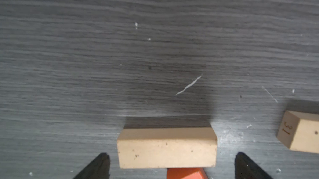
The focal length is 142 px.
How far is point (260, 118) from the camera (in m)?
0.119
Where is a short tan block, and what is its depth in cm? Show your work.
Location: (166, 148)
Edge pixels: (117, 148), (216, 147)
Size in pixels = √((216 − 117)² + (148 − 147)²) = 99 px
True size ≈ 7.5 cm
Distance from the camera = focal length × true size ÷ size in pixels = 142 × 7.5 ÷ 99 = 10.8 cm
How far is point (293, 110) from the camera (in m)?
0.118
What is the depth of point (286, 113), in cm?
11.6
